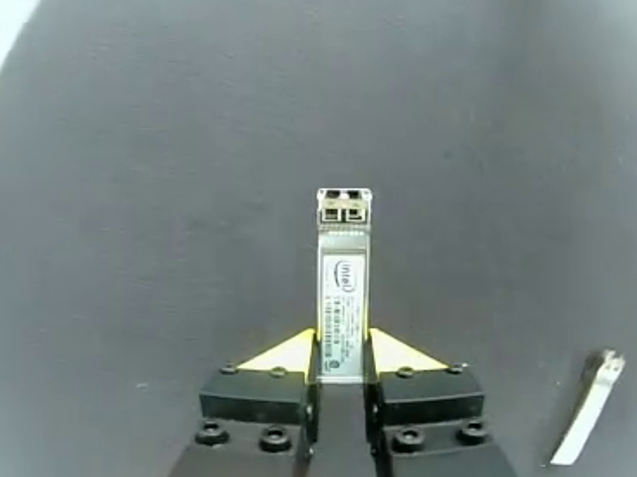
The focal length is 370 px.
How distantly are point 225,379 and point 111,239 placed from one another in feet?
0.283

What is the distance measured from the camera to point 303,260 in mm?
132

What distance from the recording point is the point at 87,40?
0.140 meters

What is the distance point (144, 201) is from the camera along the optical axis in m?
0.135

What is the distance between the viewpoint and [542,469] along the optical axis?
0.121 m

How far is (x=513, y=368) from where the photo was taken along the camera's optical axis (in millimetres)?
126

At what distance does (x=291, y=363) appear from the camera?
0.095 m

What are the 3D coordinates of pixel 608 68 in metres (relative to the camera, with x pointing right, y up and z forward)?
(0.152, 0.085, 0.130)

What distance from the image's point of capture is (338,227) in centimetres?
10.8

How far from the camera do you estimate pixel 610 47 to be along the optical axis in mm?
130

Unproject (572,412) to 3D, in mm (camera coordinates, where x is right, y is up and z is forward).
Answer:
(112, -84, 123)

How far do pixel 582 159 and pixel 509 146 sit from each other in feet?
0.132

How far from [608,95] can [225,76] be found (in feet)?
0.607

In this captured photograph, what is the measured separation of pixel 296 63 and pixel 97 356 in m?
0.151
